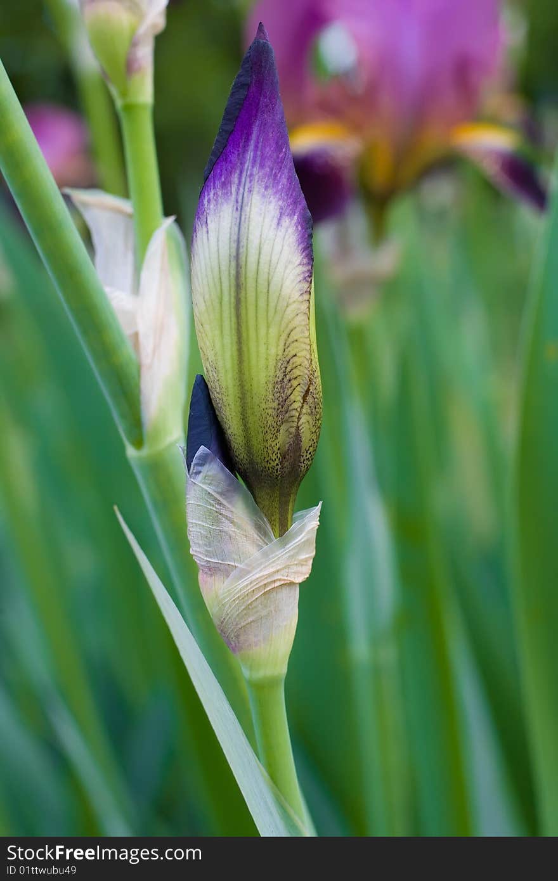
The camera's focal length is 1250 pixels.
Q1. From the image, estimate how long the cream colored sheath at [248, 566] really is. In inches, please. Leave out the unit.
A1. 1.4

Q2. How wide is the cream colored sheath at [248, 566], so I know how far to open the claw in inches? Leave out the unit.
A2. 0.7

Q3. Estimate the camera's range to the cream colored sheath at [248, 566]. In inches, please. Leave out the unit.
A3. 7.3

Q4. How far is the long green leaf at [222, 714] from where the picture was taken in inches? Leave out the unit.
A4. 7.3

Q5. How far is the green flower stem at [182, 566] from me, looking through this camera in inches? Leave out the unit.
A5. 7.8

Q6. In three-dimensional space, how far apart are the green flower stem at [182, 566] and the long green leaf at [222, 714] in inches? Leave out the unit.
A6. 1.0

